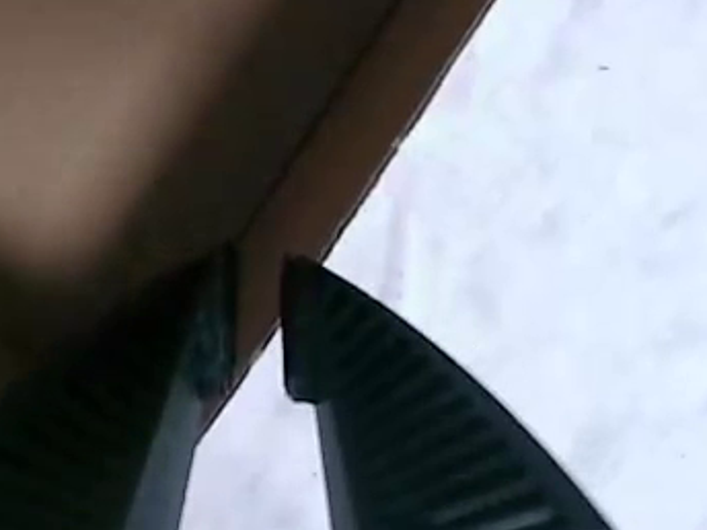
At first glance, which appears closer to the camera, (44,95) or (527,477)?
(527,477)

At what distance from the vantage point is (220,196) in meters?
0.174

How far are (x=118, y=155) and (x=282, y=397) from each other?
0.058 metres

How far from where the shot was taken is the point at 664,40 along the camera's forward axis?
18.5 cm

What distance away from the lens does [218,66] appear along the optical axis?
0.171m

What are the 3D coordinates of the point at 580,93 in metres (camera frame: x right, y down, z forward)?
(0.045, -0.034, 0.185)

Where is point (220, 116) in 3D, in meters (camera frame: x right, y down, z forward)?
(-0.025, -0.028, 0.172)

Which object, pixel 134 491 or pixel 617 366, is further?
pixel 617 366

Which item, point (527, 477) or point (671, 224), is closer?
point (527, 477)

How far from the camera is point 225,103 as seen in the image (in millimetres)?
172

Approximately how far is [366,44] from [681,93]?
0.065 meters

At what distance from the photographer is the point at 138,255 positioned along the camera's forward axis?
0.173m

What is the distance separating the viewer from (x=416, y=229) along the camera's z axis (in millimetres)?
184

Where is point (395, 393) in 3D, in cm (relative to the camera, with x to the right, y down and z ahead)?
(0.5, 1.5, 10.9)

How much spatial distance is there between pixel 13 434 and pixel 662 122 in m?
0.140

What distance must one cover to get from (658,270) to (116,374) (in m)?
0.122

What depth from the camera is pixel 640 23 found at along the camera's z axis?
18.4 cm

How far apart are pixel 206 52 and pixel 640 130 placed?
0.088m

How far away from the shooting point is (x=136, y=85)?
0.554 feet

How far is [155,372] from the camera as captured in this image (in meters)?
0.111
